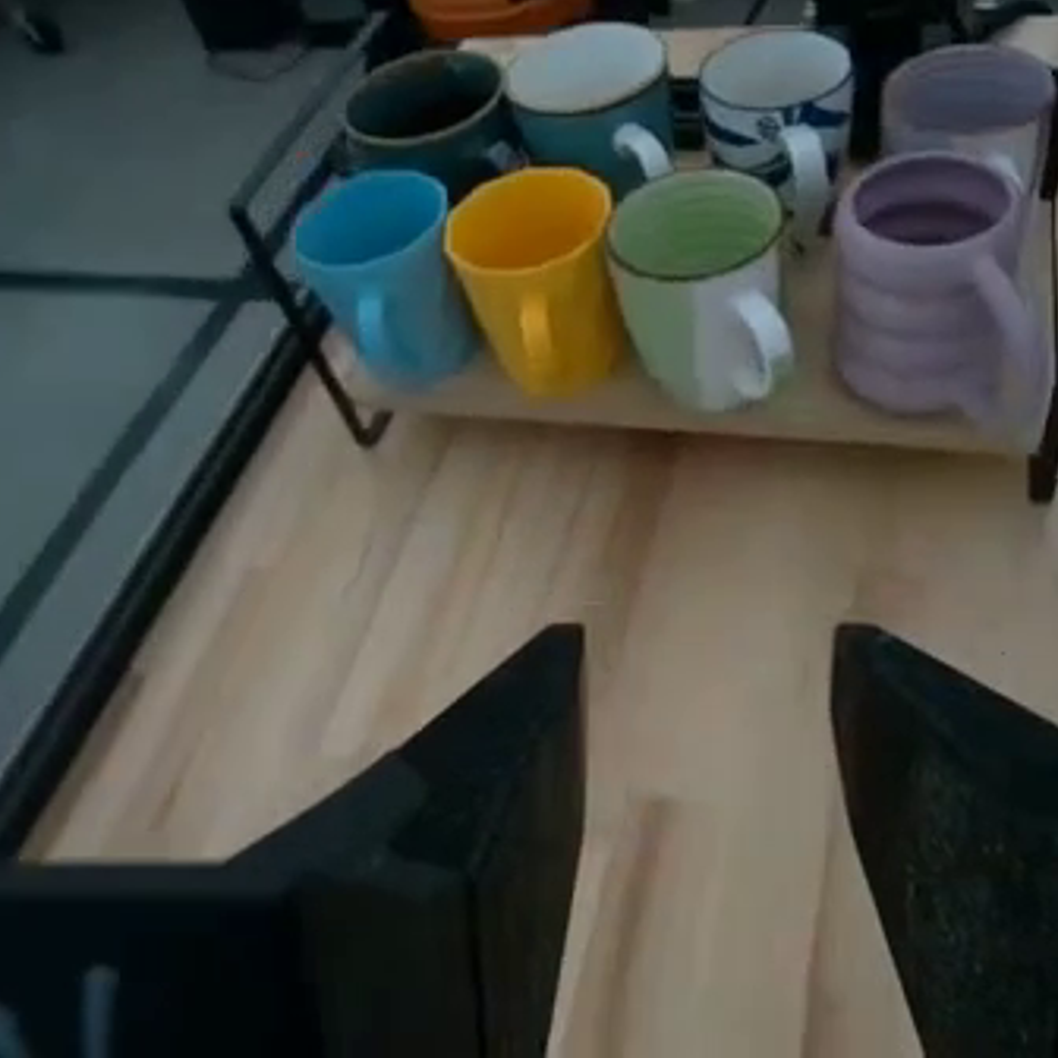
Operator: Which side of centre would the ribbed purple mug at [933, 319] appear on in a copy of this photo wrongly mirrored left-to-right once, right or left?
Robot: Left
Operator: Split the photo with one vertical cut so the yellow mug at [555, 221] and the ribbed purple mug at [933, 319] land in different parts: is the yellow mug at [555, 221] in the left or right part?
Robot: Left
Operator: Is this statement false or true: the blue mug at [376, 272] is not to the right of the yellow mug at [555, 221]?
Robot: True
Operator: If the blue mug at [376, 272] were in the middle of the frame, which direction, left or right, would the camera turn to put the green mug at [697, 228] there instead?
Robot: Right
